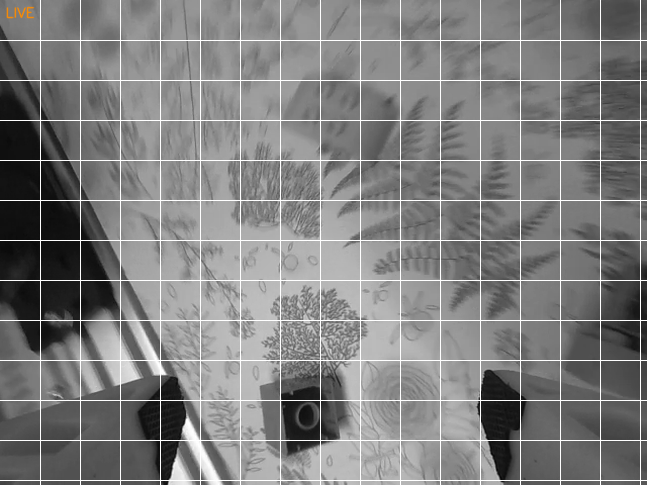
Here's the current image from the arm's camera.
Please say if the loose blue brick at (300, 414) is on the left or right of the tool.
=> Left
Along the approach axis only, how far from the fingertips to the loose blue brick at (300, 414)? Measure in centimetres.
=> 8.0cm
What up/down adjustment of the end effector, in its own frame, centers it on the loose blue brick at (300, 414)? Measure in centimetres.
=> Down by 9.8cm
